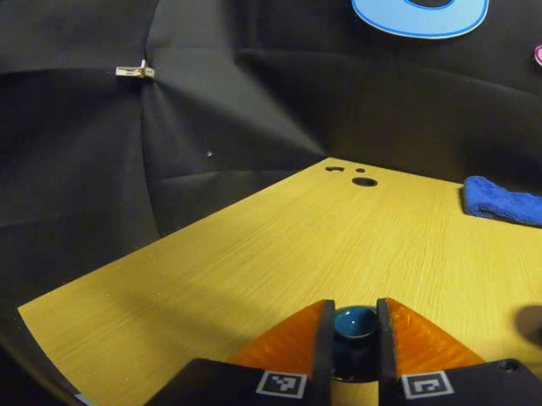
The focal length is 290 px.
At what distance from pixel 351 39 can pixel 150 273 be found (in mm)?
586

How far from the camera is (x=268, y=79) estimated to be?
62.3 centimetres

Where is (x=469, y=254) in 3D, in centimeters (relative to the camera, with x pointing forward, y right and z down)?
(28.7, 24.8, 8.5)

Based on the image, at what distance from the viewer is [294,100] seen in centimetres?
63.1

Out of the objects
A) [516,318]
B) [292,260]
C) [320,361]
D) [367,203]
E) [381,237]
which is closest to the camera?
[320,361]

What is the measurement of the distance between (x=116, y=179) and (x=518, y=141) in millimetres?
884

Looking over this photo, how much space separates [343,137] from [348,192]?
0.204 meters

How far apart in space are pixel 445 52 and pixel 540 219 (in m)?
0.413

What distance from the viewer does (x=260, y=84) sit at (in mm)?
637

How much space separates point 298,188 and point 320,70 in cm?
31.1

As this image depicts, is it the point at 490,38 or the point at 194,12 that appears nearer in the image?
the point at 490,38

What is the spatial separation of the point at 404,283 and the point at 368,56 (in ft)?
1.647

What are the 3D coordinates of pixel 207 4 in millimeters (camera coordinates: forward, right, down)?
(516, -207, -533)

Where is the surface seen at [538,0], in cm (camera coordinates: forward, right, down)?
(18.8, 46.9, -44.0)

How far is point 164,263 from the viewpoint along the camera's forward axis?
283 millimetres

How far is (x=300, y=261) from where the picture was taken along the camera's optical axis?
0.296m

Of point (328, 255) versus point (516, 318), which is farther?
point (328, 255)

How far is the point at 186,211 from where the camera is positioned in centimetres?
70.2

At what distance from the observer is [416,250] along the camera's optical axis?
12.15 inches

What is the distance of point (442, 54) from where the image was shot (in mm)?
389

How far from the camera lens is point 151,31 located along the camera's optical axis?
0.490m

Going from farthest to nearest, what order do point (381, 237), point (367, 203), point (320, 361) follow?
point (367, 203), point (381, 237), point (320, 361)

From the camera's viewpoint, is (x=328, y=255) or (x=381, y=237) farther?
(x=381, y=237)
